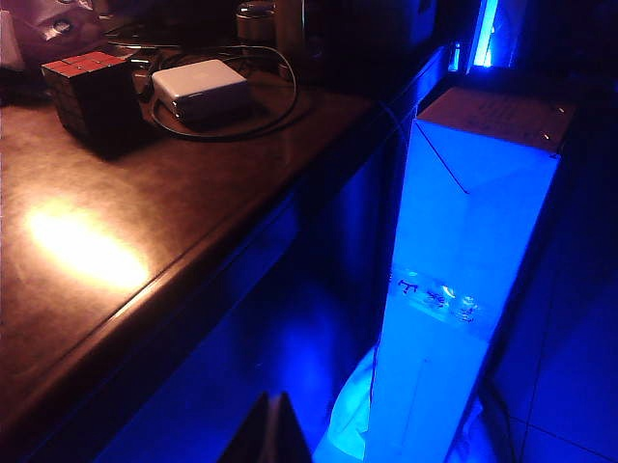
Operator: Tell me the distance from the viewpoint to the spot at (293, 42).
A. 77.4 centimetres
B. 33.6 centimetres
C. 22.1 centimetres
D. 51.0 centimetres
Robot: D. 51.0 centimetres
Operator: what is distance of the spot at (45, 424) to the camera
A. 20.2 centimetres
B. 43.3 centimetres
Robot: A. 20.2 centimetres
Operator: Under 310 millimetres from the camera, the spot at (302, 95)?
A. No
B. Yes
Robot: A. No
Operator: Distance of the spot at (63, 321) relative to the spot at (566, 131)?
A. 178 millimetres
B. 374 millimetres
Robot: B. 374 millimetres
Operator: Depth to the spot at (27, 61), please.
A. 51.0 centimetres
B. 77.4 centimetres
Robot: A. 51.0 centimetres
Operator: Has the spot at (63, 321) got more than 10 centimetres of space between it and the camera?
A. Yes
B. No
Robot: A. Yes
